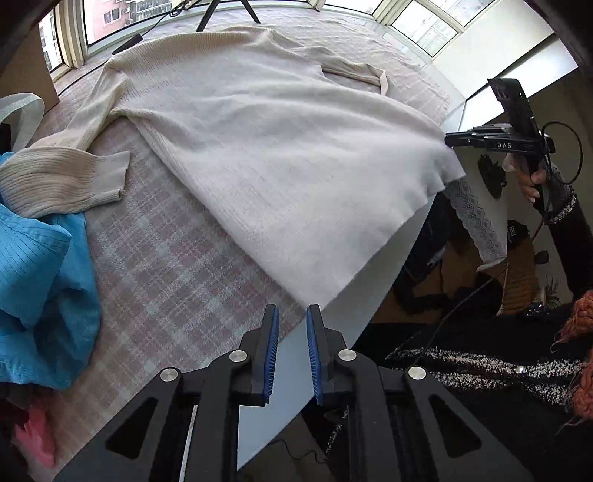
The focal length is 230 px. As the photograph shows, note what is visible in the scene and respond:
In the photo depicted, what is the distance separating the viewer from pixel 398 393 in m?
0.061

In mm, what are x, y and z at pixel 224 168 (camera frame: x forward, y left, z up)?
(210, 69, 82)

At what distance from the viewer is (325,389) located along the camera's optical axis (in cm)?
6.5

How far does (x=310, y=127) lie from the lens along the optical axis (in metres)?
0.236

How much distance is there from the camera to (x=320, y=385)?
67 millimetres

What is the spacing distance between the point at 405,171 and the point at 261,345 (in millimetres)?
227

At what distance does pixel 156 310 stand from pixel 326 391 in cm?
17.0

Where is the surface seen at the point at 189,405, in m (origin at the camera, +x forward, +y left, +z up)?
(0.061, 0.037, -0.055)

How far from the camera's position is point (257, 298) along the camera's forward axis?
0.669ft

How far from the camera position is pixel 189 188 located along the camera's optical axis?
20.3 cm

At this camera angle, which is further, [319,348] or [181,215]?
[181,215]

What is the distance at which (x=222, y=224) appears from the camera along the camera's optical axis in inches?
7.75

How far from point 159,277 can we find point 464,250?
1.204 m

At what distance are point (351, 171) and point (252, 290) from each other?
5.95 inches

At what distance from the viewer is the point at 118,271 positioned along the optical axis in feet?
0.538

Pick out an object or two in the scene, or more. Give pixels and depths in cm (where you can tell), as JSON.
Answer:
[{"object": "blue garment", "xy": [33, 267]}, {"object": "cream knit sweater", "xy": [278, 148], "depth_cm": 22.5}, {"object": "pink plaid table cover", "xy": [166, 278], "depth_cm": 18.0}]

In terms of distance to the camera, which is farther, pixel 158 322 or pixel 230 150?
pixel 230 150
